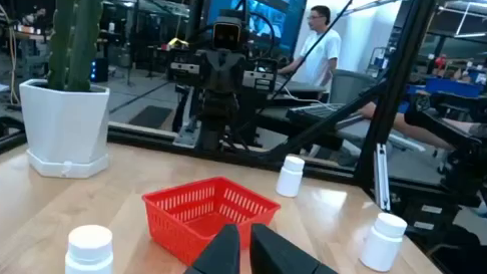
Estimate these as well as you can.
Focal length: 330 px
The left-right offset of the red basket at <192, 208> with respect to the end effector is 1.6 inches left.
Moving straight along its axis, the tool tip reaches the level of the round cap at <90, 237> after 5.8 inches.
Centering the tool tip on the round cap at <90, 237> calls for a sideways translation of 4.5 inches left.
Along where the gripper points, the separation between its tips and the red basket is 12.9 inches.
